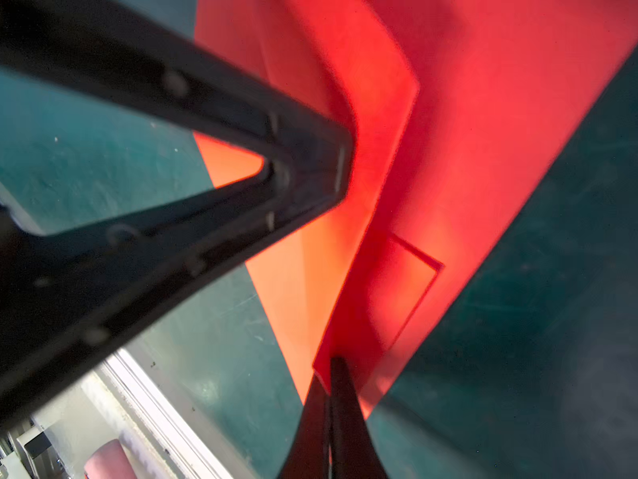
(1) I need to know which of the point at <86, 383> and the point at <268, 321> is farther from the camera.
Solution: point at <86, 383>
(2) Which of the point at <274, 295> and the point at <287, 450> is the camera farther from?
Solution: point at <287, 450>
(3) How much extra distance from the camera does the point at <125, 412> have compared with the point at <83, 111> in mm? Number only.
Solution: 112
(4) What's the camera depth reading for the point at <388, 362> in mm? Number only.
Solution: 86
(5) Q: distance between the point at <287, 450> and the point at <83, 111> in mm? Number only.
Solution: 183
